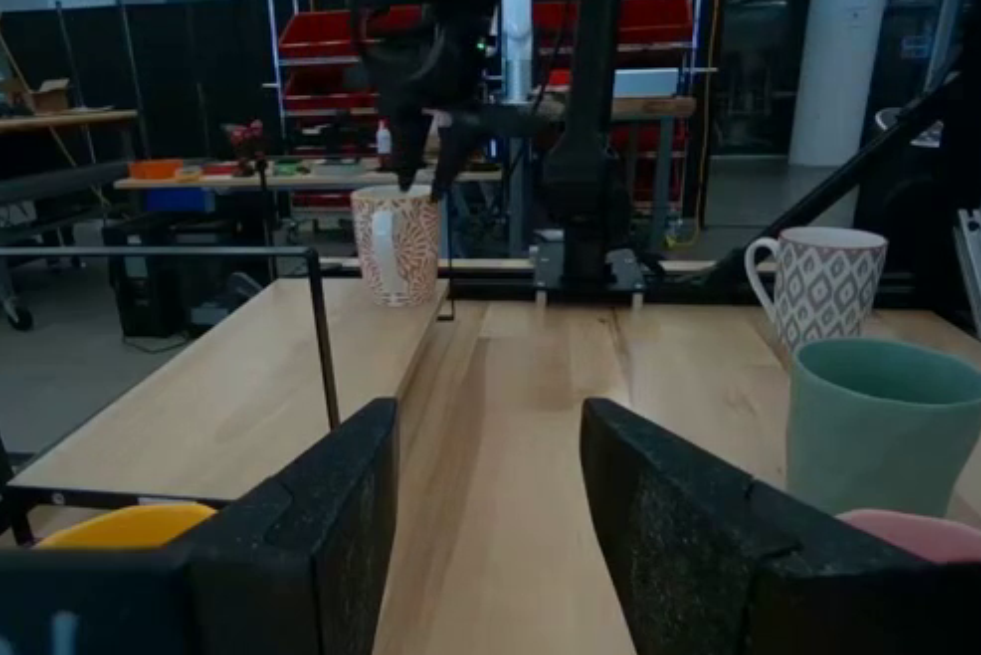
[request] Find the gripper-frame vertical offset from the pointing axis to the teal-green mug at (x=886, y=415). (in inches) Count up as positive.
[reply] -3.6
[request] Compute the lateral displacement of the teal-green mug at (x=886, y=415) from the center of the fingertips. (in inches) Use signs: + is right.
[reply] 7.9
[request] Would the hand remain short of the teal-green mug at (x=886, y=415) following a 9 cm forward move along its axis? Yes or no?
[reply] yes
